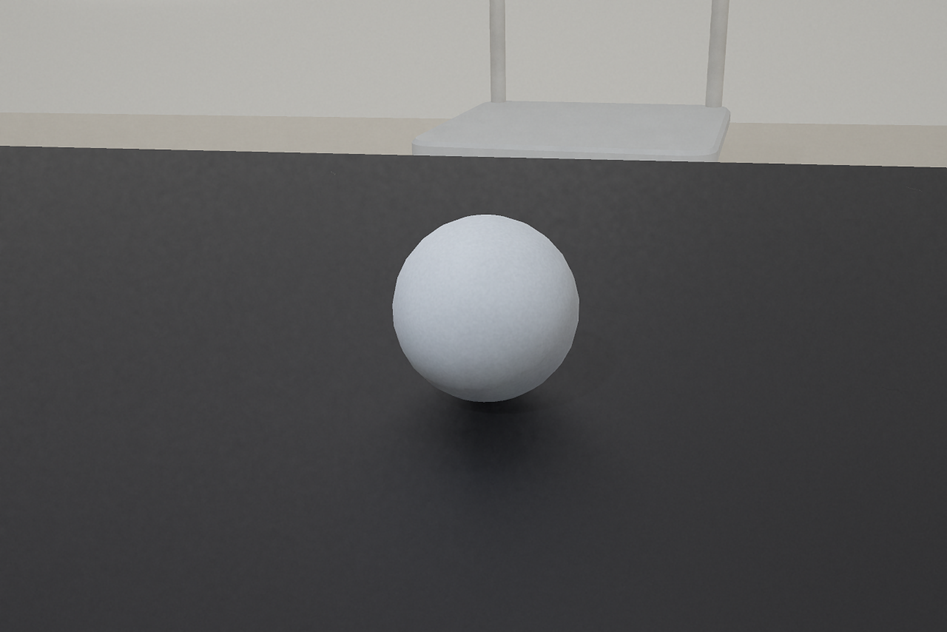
For this photo, is the spot at x=492, y=215 or the spot at x=87, y=505 closer to the camera? The spot at x=87, y=505
If I'm looking through this camera, how far away is the ball at x=485, y=308? 0.194 meters
Can you tell how far the spot at x=149, y=251 is from the camera? 0.339 meters
Judge whether the spot at x=456, y=267 lies more than 0.08 meters away from the camera. Yes or no? Yes
Camera distance of the spot at x=425, y=312? 0.199 meters
